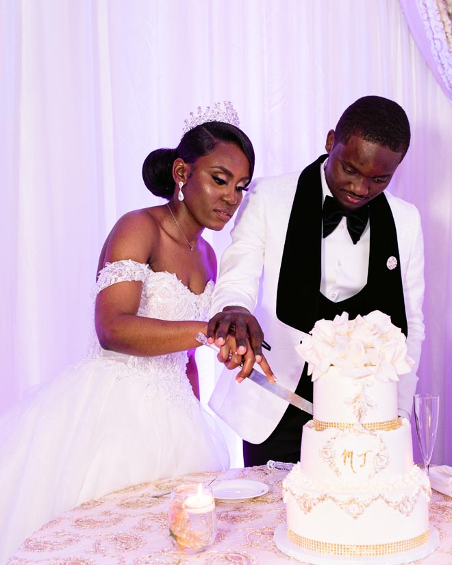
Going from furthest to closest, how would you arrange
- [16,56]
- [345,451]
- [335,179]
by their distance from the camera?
1. [16,56]
2. [335,179]
3. [345,451]

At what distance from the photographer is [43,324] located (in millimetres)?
3396

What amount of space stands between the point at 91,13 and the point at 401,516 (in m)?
2.91

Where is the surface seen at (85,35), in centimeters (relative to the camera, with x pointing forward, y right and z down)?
(339, -69, -122)

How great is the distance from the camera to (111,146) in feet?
11.2

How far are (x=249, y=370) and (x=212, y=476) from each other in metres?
0.45

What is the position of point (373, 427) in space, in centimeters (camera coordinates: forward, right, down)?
(135, 29, 28)

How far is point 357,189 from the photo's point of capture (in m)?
2.36

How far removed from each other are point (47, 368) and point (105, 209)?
0.83m

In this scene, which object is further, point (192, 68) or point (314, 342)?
point (192, 68)

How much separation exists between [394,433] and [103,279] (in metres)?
1.32

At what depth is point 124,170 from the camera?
11.3 ft

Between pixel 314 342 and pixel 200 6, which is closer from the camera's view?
pixel 314 342

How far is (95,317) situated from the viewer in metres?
2.39

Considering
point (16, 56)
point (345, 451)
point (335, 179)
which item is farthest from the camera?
point (16, 56)

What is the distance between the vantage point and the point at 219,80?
3477mm

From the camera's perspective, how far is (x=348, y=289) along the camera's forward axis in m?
2.61

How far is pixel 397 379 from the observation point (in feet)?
4.49

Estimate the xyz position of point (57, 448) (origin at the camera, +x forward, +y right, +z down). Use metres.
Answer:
(2.23, -0.54, 0.54)

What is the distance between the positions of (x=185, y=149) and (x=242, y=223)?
1.24 feet

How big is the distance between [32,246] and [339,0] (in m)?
2.00

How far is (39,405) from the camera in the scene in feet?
7.80

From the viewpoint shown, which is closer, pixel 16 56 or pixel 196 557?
pixel 196 557
